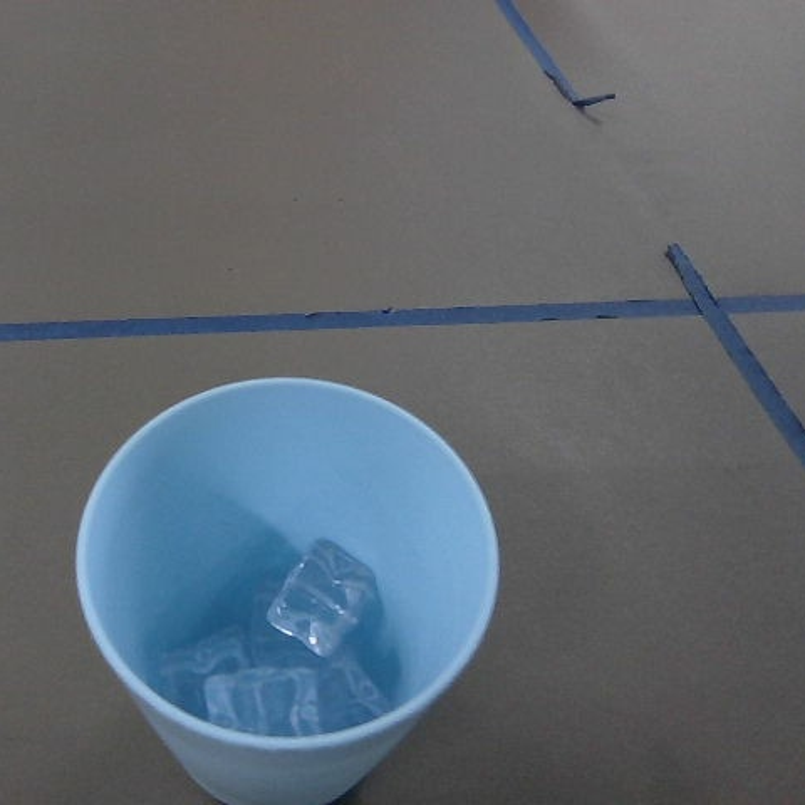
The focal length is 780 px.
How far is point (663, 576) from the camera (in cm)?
23.7
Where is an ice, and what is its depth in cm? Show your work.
Position in the image: (327, 594)
Opposite edges: (293, 636), (355, 559)
Apparent size = √((355 − 293)² + (636 − 559)²) = 99 px
True size ≈ 2.4 cm
Depth = focal length × true size / apparent size = 780 × 2.4 / 99 = 18.9 cm
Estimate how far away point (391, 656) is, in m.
0.182
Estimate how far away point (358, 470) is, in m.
0.178
